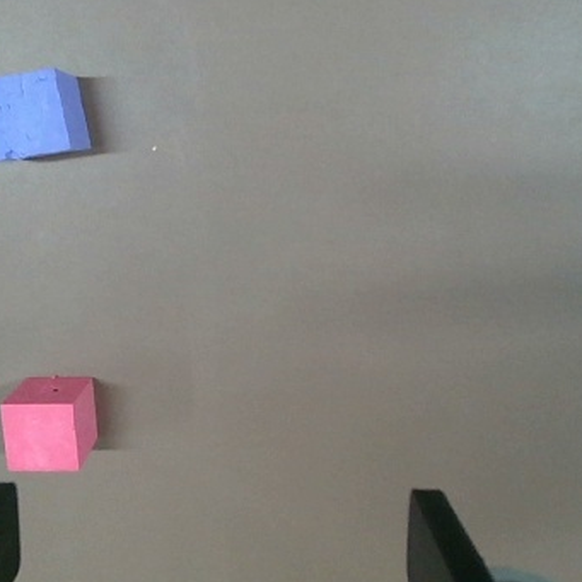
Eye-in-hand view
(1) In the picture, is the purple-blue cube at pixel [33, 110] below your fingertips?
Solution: no
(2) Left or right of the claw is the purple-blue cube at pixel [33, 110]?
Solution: left
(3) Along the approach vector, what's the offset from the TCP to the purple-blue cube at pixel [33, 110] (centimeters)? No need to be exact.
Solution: 33
